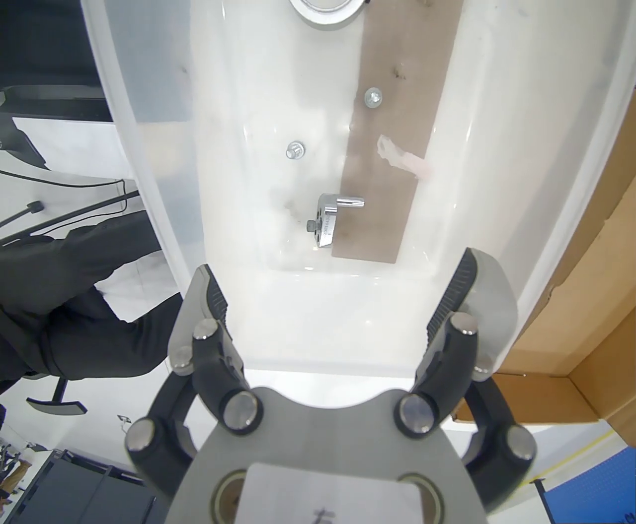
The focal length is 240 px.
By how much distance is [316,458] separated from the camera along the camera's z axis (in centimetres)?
5.1

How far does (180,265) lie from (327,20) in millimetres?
163

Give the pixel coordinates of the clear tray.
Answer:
[318,308]

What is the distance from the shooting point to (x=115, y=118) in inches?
3.32

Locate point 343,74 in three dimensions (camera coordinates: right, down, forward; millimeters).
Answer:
(10, -118, 155)

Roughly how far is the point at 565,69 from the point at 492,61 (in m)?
0.052

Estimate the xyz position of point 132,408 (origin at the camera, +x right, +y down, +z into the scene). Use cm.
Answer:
(-175.9, 141.0, 197.2)

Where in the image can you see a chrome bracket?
[330,220]

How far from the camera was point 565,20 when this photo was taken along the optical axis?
0.133 meters

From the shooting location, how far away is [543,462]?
7.261ft

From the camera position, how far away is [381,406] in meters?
0.061

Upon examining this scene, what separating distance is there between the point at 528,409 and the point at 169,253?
0.398 meters

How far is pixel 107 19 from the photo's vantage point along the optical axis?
7.1cm

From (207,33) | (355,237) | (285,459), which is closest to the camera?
(285,459)

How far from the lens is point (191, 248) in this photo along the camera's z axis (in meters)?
0.131

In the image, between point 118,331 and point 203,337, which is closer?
point 203,337

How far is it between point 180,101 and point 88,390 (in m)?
2.951

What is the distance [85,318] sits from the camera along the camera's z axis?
71.6 centimetres

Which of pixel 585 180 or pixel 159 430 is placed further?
pixel 585 180
